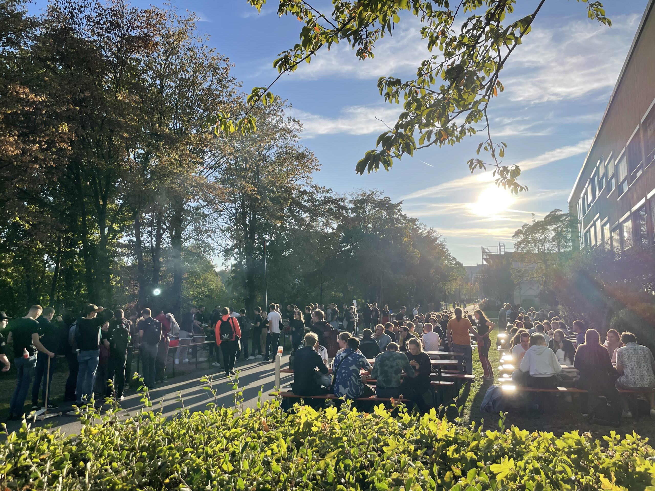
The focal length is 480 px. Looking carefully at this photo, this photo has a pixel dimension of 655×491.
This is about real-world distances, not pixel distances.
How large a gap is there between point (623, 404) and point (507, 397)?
77.6 inches

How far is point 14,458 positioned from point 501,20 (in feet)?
17.5

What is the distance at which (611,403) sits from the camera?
26.3ft

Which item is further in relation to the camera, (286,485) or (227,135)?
(227,135)

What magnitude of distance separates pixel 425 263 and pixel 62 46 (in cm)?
5118

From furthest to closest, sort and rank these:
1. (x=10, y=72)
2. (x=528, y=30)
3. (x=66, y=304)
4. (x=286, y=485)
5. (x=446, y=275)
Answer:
(x=446, y=275), (x=66, y=304), (x=10, y=72), (x=528, y=30), (x=286, y=485)

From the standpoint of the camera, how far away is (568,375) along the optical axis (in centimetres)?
920

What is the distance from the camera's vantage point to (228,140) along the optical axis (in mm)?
26109

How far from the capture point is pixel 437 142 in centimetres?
505

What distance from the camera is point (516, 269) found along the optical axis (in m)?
75.2

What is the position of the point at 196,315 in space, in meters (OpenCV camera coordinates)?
(-5.73, 3.08, 21.19)

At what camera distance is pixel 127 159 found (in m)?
20.1

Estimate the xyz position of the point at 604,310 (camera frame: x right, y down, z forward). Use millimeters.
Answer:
(10950, 2562, 19109)

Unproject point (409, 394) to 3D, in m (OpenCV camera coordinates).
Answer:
(1.35, 2.46, 7.97)

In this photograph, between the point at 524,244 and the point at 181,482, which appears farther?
the point at 524,244

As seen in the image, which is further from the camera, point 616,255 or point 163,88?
point 163,88

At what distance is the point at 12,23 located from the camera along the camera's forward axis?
53.2 feet

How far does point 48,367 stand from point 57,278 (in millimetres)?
14937

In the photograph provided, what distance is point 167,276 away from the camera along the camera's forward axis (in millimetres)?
28125

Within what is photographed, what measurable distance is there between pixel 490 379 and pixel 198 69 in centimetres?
2014

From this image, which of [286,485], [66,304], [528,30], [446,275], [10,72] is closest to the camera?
[286,485]

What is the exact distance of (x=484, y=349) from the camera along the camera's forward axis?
40.0 feet

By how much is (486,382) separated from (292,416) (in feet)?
30.3
